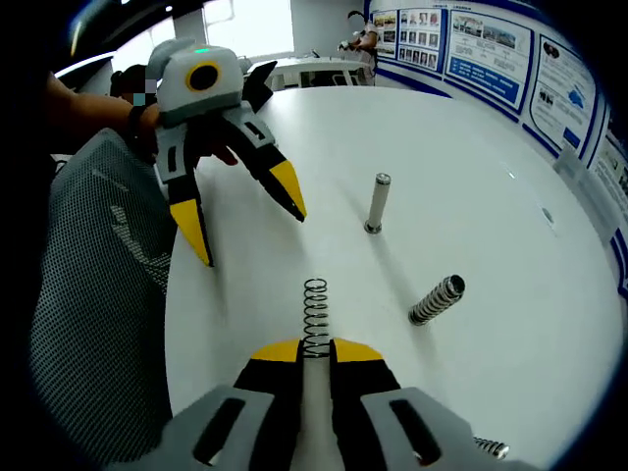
which of the spot at <312, 299> and the spot at <411, 154> does the camera see from farther away the spot at <411, 154>
I need to know which of the spot at <387, 312> and the spot at <304, 371> is farther from the camera. the spot at <387, 312>
Can you tell if the spot at <421, 117> is closer to the camera than the spot at <358, 180>? no
the camera and the spot at <311, 160> more than 20 centimetres apart? yes
Roughly how far is the spot at <358, 180> from the spot at <312, 299> in the actual scene? Roughly is fine. Say it as you would aloud. fifteen centimetres
What distance is there between the spot at <387, 312> and the spot at <304, 371>? Roughly is fine. Say it as you would aloud. seven centimetres
Please compute the straight-line distance between the spot at <421, 117> and the spot at <411, 154>. Roughly is fine. Say it as you would aloud. twenty-three centimetres
